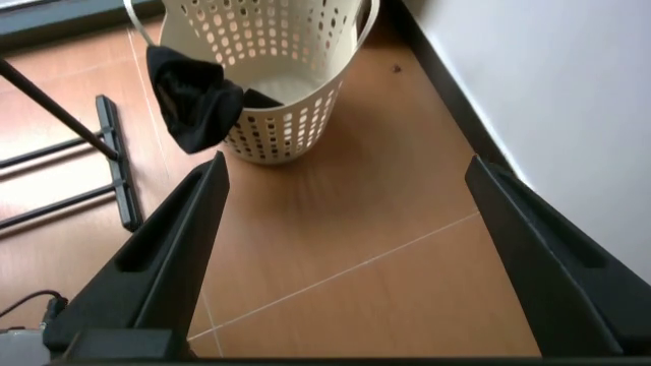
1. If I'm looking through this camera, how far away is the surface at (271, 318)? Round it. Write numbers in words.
seventy-four centimetres
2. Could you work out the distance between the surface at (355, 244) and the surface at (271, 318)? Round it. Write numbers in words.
twenty-six centimetres
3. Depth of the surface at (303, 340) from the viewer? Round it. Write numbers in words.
seventy-three centimetres
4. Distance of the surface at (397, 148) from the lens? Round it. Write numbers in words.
ninety centimetres
